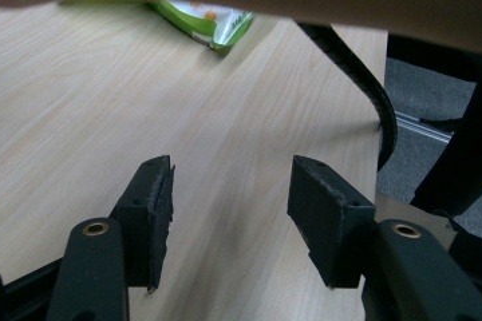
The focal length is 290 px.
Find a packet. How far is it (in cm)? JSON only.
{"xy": [214, 23], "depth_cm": 25.1}
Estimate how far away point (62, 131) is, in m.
0.195
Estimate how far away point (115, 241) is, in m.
0.065
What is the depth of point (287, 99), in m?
0.240
